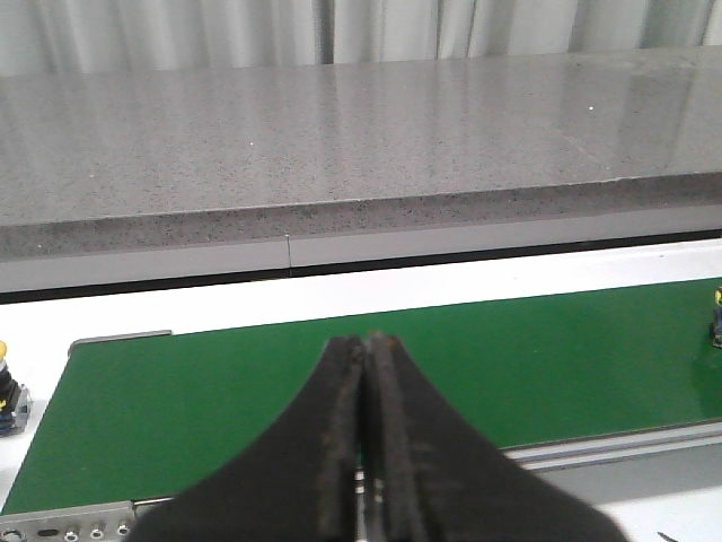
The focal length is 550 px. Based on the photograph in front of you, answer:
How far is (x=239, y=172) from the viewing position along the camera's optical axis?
25.83 inches

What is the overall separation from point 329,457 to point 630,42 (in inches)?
54.65

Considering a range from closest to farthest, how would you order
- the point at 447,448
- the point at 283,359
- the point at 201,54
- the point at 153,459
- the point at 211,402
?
the point at 447,448
the point at 153,459
the point at 211,402
the point at 283,359
the point at 201,54

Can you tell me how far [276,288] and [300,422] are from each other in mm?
541

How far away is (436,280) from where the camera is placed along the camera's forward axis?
624 mm

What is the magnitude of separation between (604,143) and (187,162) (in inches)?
20.79

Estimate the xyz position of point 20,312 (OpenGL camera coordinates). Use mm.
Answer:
(-357, -69, -584)

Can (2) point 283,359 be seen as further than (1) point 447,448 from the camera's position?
Yes

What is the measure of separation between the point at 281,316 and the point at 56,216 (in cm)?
24.9

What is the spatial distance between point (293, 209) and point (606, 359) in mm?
332

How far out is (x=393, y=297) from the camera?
1.964ft

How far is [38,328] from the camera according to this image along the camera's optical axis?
0.56m

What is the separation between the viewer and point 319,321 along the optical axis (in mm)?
460

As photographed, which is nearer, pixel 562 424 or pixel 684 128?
pixel 562 424

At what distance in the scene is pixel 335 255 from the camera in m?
0.64

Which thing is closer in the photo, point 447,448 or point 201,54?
point 447,448

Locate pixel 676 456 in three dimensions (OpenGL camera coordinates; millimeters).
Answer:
(235, -157, -417)

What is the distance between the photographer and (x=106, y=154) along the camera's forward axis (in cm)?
71.0

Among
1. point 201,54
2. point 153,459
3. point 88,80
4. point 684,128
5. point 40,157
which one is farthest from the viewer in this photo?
point 201,54

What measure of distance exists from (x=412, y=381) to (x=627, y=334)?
396 mm

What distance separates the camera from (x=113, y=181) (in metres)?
0.64

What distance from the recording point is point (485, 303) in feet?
1.56

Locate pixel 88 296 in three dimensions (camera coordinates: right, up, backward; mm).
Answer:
(-299, -55, -610)
